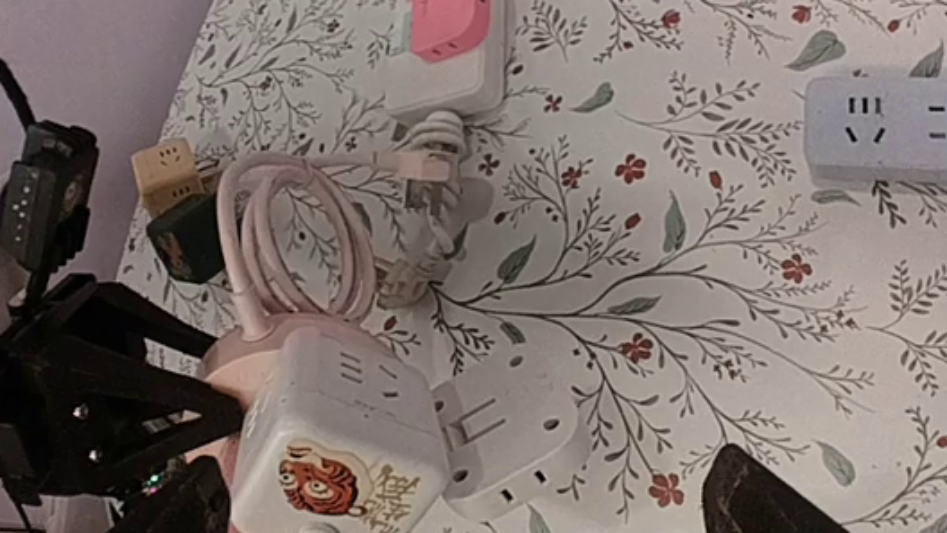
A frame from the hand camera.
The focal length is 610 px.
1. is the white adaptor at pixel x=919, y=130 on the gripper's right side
yes
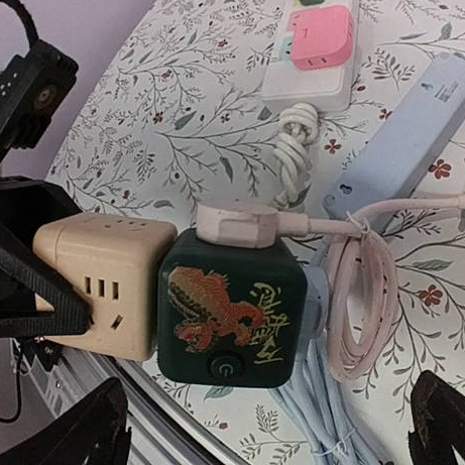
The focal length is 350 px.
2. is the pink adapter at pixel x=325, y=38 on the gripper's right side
yes
